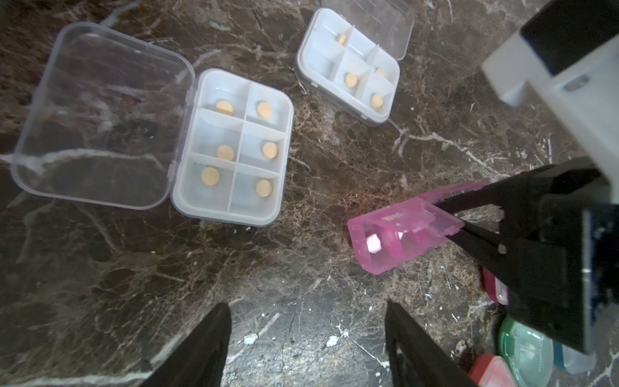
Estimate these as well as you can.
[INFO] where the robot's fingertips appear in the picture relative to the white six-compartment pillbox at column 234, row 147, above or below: below
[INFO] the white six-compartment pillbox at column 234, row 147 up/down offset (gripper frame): up by 0.05m
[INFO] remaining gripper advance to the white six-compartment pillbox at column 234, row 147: 0.08m
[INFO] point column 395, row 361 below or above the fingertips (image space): below
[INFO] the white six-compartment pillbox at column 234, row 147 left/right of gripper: left
